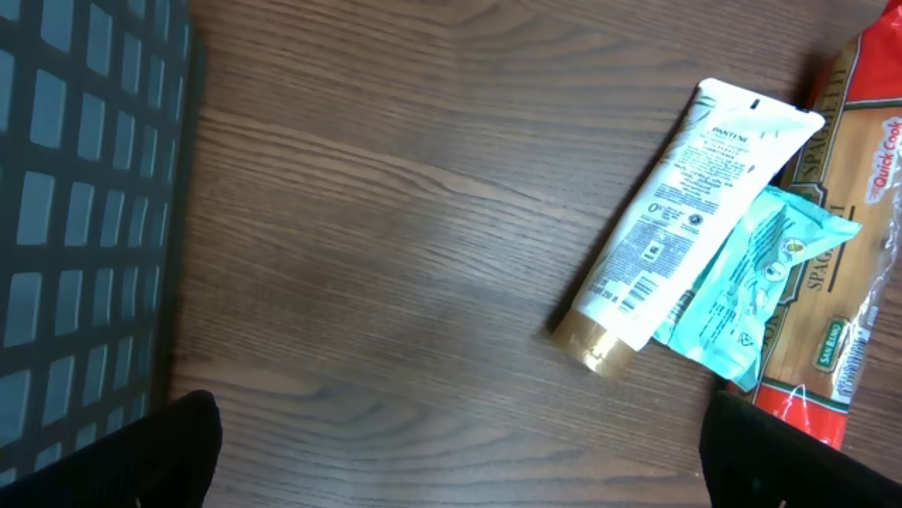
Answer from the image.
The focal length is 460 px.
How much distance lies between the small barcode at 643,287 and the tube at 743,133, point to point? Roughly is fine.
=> around 12 centimetres
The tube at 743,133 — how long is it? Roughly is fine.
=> around 21 centimetres
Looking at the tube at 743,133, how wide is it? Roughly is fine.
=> around 6 centimetres
